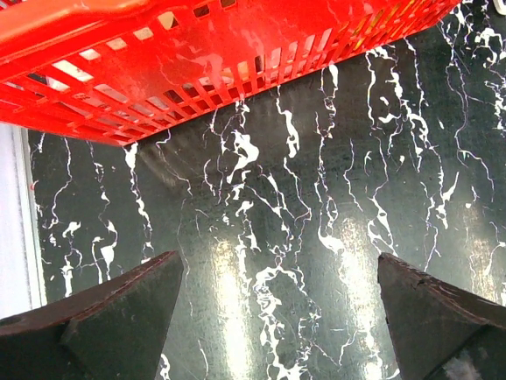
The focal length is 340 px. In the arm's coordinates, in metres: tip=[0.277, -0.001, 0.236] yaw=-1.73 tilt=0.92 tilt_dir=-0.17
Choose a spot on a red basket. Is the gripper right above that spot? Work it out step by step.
Red basket: pixel (111, 72)
Spot straight below the gripper: (275, 242)
Error right in the image ≈ -0.102 m
Error up in the image ≈ 0.106 m
Image right, in the arm's axes = (cos(yaw), sin(yaw)) = (cos(-1.73), sin(-1.73)) = (-0.159, -0.987)
Image up, in the arm's axes = (-sin(yaw), cos(yaw)) = (0.987, -0.159)
Move = error right · image right + error up · image up = -0.102 · (-0.159, -0.987) + 0.106 · (0.987, -0.159) = (0.121, 0.084) m
Goal = tip + move = (0.277, -0.001) + (0.121, 0.084) = (0.398, 0.083) m
Length of the move = √(0.121² + 0.084²) = 0.147 m
Lined up (within 0.02 m)? 0.147 ≥ 0.02, so no
